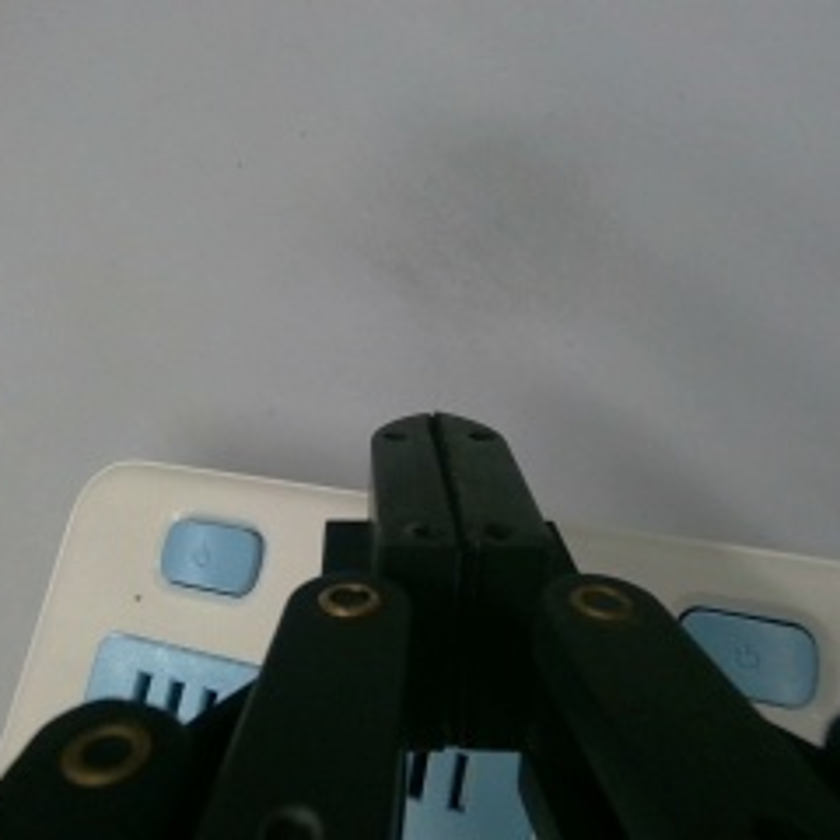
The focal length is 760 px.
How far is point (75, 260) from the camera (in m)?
0.205
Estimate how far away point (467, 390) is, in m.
0.159
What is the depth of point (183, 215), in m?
0.199
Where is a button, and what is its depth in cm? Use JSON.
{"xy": [211, 551], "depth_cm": 13.2}
